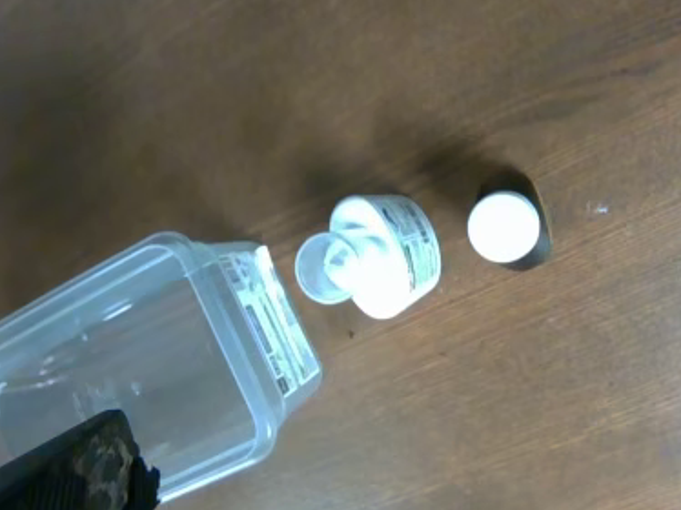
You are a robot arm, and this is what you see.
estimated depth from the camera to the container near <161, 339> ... 430 millimeters.
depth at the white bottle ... 274 millimeters.
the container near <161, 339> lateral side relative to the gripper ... Left.
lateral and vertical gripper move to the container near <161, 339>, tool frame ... 189 millimeters left, 182 millimeters down.
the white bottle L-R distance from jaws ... 22 millimeters left.
